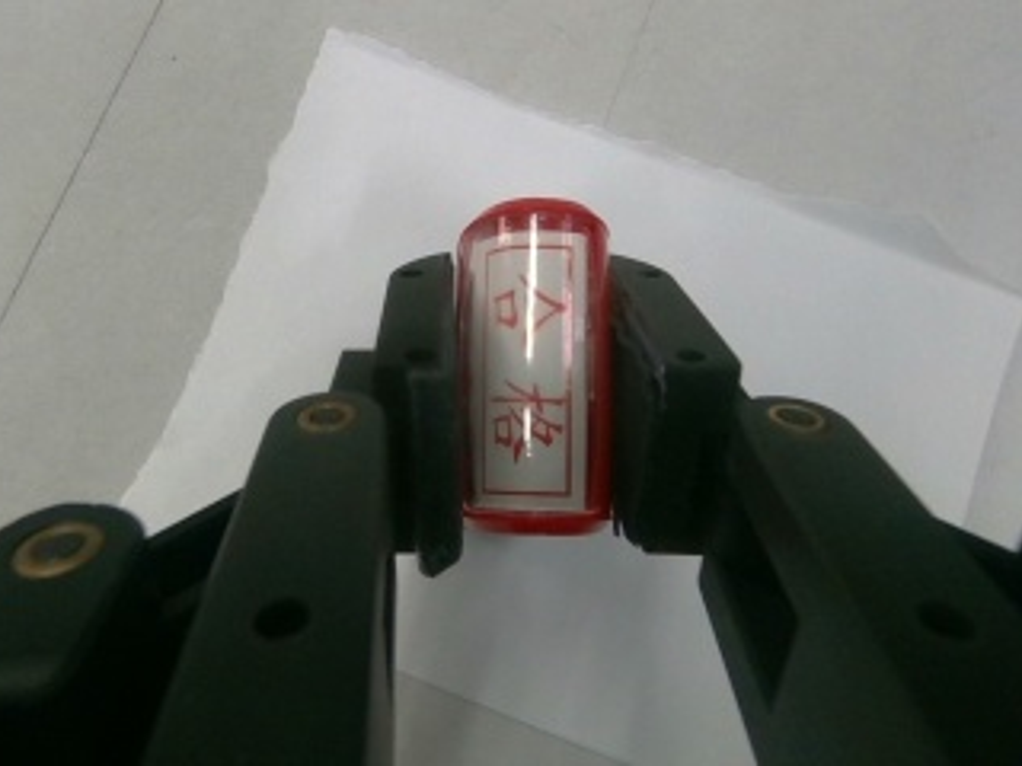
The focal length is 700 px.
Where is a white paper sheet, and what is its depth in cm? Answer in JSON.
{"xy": [557, 630], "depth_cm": 12.4}
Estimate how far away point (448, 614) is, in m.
0.12
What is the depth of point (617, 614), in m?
0.12
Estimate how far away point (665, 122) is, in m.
0.14
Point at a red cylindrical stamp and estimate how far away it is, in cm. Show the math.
Position in the image: (534, 311)
Edge pixels: (533, 199), (533, 531)
Size in pixels = 531 − 199 = 332 px
True size ≈ 4.8 cm
Distance = focal length × true size ÷ size in pixels = 700 × 4.8 ÷ 332 = 10.1 cm
